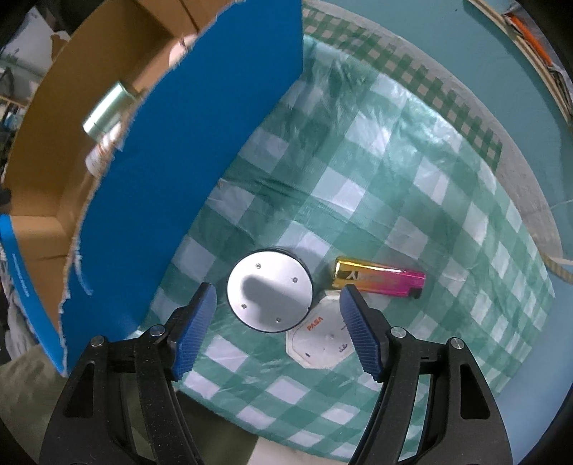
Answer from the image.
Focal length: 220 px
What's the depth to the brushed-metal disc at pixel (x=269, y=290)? ~14.2 centimetres.
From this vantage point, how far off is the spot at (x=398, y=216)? ~15.9 centimetres.
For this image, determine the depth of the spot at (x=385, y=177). ~15.9 centimetres.
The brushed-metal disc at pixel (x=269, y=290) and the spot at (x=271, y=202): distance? ~6.7 centimetres.
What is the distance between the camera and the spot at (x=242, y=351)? ~17.5 centimetres.
